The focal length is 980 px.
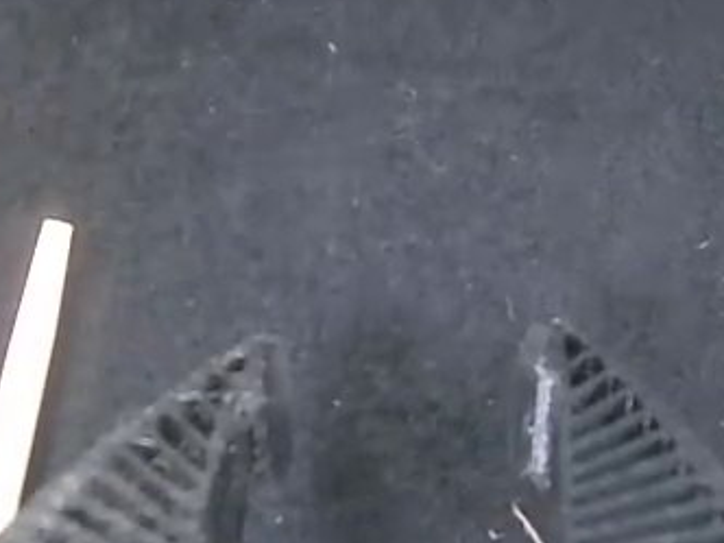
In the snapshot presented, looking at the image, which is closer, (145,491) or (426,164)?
(145,491)

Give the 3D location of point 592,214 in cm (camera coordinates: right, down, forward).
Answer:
(3.5, -0.9, 14.7)

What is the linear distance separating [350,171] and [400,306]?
0.02m

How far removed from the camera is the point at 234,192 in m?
0.14

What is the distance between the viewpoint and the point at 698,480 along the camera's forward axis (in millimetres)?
99

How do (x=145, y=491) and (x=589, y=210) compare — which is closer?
(x=145, y=491)

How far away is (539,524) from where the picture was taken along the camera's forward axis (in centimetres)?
14.2

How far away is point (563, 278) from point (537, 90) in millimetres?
29

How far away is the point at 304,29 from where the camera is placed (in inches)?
5.77

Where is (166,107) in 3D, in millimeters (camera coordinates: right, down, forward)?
(-28, -24, 144)

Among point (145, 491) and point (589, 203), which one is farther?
point (589, 203)

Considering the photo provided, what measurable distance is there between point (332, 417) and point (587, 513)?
0.174 feet

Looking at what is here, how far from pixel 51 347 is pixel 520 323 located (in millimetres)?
67

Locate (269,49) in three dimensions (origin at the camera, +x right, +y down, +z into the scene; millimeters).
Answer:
(-14, -33, 146)

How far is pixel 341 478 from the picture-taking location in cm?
14.1

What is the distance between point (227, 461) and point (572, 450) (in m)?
0.04

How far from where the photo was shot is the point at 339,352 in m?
0.14

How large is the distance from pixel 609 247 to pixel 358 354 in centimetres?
4.1

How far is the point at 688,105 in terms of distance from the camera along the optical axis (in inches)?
5.92

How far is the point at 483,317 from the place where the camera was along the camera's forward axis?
145mm

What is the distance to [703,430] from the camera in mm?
146
